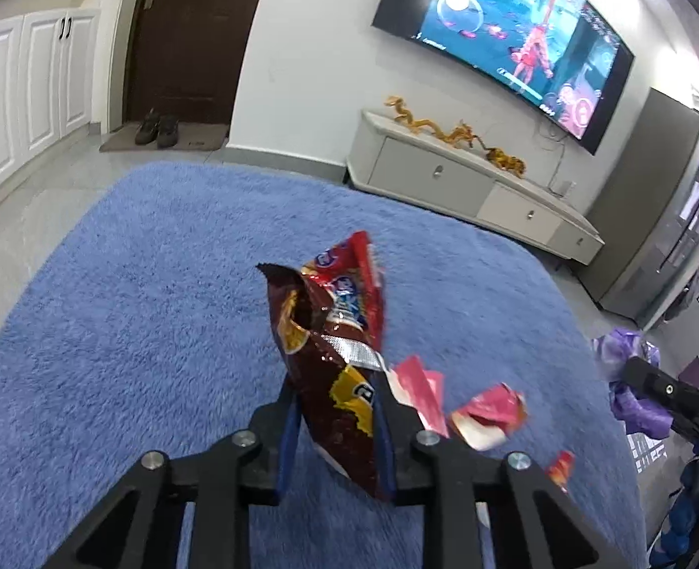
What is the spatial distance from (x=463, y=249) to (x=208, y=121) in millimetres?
2005

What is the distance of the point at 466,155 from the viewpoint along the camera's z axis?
4.088ft

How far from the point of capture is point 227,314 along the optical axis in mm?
186

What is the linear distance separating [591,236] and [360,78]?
5.696ft

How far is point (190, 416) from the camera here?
131 millimetres

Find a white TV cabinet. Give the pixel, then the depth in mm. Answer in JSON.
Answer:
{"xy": [465, 183], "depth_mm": 1290}

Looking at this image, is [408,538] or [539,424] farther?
[539,424]

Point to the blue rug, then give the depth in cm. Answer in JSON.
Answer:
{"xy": [142, 287], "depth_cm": 17.6}

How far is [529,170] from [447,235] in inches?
65.52

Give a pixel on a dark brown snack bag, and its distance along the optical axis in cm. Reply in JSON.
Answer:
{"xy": [331, 362], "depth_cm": 9.9}

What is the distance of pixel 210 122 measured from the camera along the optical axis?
1.69 metres

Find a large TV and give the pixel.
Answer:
(505, 37)

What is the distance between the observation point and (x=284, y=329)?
107mm

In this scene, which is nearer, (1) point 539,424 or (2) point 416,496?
(2) point 416,496

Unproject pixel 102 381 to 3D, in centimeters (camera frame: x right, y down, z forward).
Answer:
(-13.7, 5.2, 12.2)

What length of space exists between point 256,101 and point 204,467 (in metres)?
1.50

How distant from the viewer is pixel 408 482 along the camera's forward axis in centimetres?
6.4

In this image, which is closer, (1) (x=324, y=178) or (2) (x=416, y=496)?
(2) (x=416, y=496)

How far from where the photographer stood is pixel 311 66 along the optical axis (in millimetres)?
1100

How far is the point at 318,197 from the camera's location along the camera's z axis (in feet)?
1.08

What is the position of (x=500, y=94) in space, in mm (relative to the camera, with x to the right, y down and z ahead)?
(781, -981, 1216)
